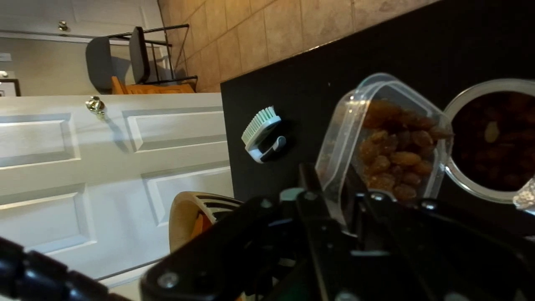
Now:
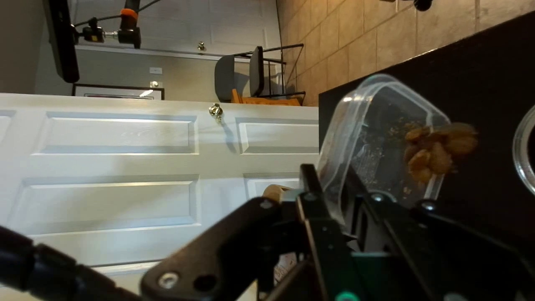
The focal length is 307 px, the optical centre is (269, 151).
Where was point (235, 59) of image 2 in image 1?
[110, 41]
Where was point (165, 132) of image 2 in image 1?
[30, 137]
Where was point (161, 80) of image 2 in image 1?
[12, 69]
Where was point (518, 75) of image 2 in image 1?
[425, 64]
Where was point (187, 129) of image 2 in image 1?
[60, 131]
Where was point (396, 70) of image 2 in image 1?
[304, 58]
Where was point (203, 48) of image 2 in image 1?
[66, 28]
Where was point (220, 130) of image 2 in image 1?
[104, 127]
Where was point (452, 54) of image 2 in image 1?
[360, 43]
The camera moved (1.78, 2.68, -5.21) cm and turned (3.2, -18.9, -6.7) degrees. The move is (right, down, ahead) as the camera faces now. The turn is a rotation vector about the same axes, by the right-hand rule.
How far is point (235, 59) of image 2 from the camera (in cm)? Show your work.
In image 1: (110, 41)
Lens distortion: small
With the camera's turn undone = (110, 41) rotated by (-3.2, 18.9, 6.7) degrees = (236, 59)
Disparity in x = 236 - 235 = 1 px, too small to triangulate
Estimated depth ≈ 329.7 cm
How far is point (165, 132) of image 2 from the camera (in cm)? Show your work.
In image 1: (30, 137)
Lens distortion: small
With the camera's turn undone = (30, 137) rotated by (-3.2, 18.9, 6.7) degrees = (165, 137)
Disparity in y = 137 - 132 = 5 px, too small to triangulate
Estimated depth ≈ 133.7 cm
